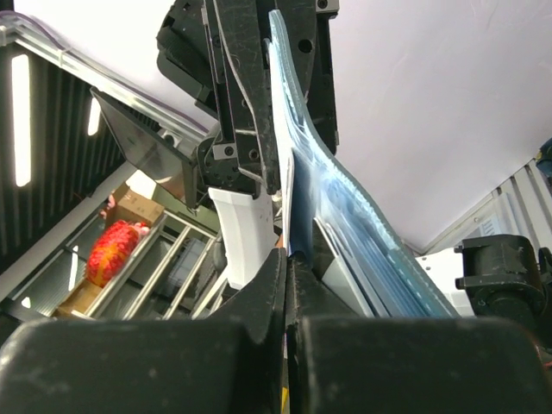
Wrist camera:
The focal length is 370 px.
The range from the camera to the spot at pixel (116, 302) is 399.7cm.
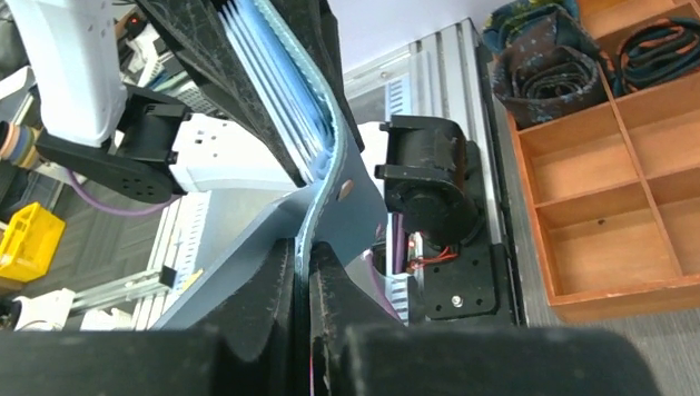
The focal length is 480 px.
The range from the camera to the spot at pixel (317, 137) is 14.6cm.
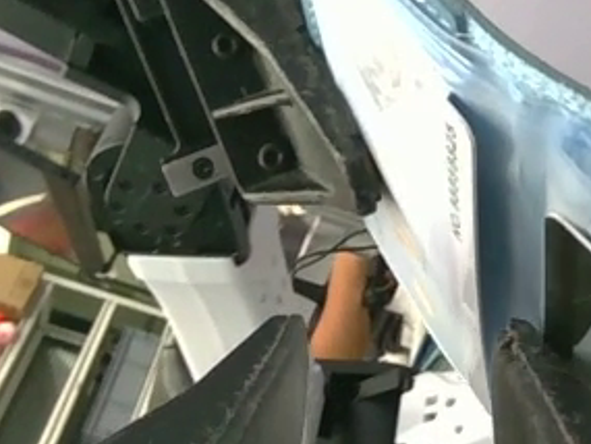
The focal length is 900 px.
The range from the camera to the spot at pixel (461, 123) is 11.8cm.
